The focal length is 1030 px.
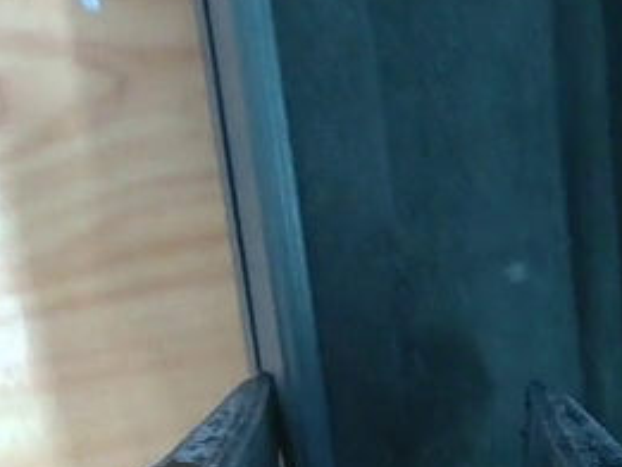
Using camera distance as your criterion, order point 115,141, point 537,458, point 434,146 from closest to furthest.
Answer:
point 537,458 < point 434,146 < point 115,141

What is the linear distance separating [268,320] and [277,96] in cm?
2.9

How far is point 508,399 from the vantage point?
6.13 inches

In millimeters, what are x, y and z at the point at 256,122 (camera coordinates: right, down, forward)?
(-6, -13, 123)

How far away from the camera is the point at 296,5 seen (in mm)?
122

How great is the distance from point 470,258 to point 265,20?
5.1 cm

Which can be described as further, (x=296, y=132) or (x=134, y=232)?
(x=134, y=232)

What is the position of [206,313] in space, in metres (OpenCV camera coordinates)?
(-0.017, 0.014, 0.178)

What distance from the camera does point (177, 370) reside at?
0.585 ft

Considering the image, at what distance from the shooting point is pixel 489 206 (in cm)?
15.2

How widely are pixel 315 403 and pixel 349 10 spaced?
0.157 ft

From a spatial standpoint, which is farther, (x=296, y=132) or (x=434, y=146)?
(x=434, y=146)

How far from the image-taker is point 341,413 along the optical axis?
12.9 centimetres

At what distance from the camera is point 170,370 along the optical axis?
0.178m

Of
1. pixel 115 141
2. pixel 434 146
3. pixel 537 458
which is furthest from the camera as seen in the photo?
pixel 115 141

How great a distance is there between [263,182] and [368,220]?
0.014 metres

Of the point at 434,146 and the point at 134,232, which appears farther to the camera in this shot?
the point at 134,232

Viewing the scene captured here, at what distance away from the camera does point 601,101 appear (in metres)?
0.147

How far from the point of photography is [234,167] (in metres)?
0.137

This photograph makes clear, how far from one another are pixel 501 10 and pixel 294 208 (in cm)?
4.7

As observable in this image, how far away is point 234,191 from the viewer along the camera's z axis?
14.3cm

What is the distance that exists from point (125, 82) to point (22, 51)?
1.6 centimetres

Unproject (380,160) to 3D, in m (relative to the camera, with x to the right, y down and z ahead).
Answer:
(0.009, -0.009, 0.126)
